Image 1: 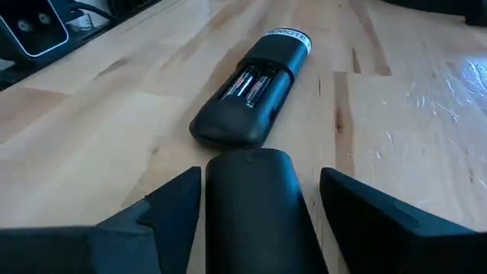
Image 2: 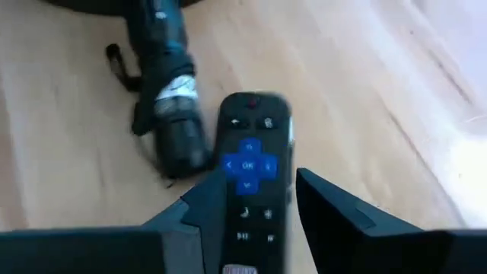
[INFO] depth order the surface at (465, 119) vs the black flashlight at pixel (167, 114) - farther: The surface at (465, 119)
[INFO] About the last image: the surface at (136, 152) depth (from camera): 5.9 inches
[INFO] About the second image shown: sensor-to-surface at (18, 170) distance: 5.6 inches
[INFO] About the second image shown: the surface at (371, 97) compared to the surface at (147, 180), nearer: The surface at (147, 180)
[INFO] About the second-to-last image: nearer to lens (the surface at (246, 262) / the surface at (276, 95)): The surface at (246, 262)
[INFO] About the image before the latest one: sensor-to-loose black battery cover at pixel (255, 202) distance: 3.6 inches
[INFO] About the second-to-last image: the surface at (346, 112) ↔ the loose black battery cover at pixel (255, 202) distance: 3.7 inches
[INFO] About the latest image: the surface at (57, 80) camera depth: 6.3 inches
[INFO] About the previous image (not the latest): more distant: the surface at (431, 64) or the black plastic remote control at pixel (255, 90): The surface at (431, 64)
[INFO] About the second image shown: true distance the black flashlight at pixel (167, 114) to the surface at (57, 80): 3.5 inches
